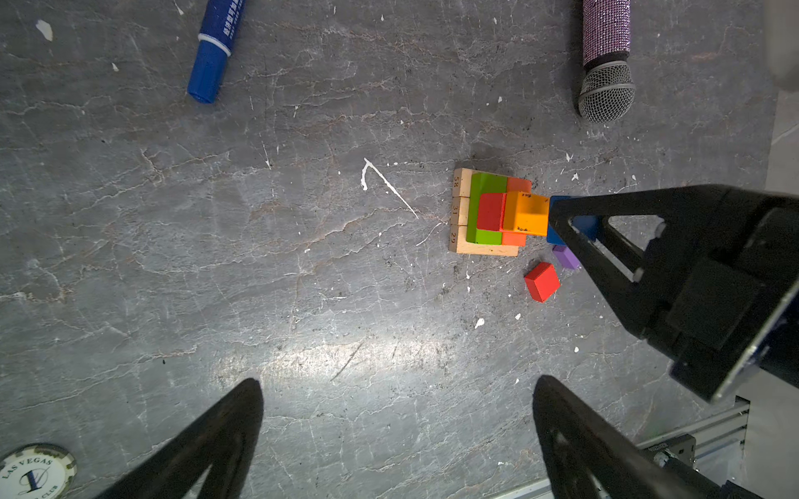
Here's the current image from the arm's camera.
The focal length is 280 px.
<question>For a person standing opposite the camera and facing it, which side of the glittery microphone is the green block at pixel [487, 182] on from their point of view, left or right?</question>
<answer>right</answer>
<question>If the box drawn around the glittery microphone is expanded until it covers the green block at pixel [487, 182] too, which vertical edge of the box stays where it was, the right or left one?</question>
<answer>right</answer>
<question>With a dark bar growing down from the image's top, would the green block at pixel [487, 182] stay uncovered longer than the glittery microphone?</question>
<answer>yes</answer>
<question>Was the camera aimed too far left to have the red block at pixel [542, 281] centred?</question>
<answer>yes</answer>
<question>In standard image coordinates, is the x value of the yellow-orange block at pixel [525, 206] greater than half the image width?</question>
<answer>yes</answer>
